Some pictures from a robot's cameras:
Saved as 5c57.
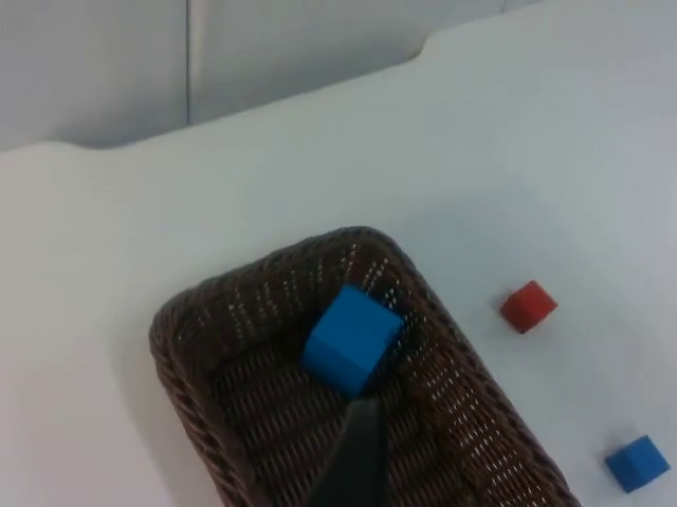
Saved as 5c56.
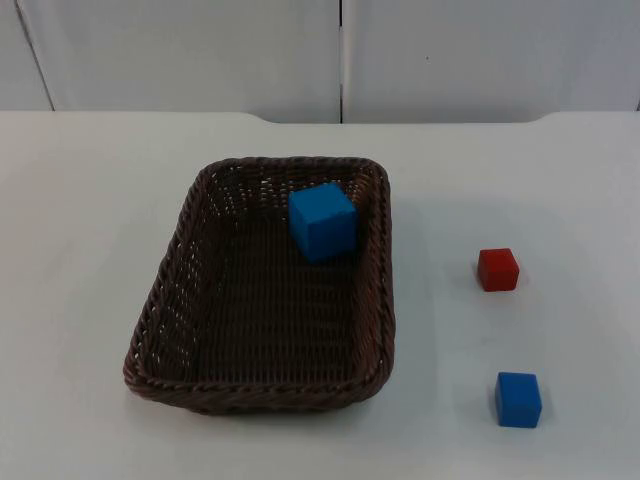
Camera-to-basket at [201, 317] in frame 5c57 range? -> 42.3 centimetres.
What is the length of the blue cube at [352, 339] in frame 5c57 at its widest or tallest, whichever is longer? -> 7.1 centimetres.
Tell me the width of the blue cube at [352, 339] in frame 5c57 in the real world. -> 4.9 centimetres.
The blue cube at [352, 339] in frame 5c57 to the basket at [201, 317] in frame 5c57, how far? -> 10.0 centimetres.
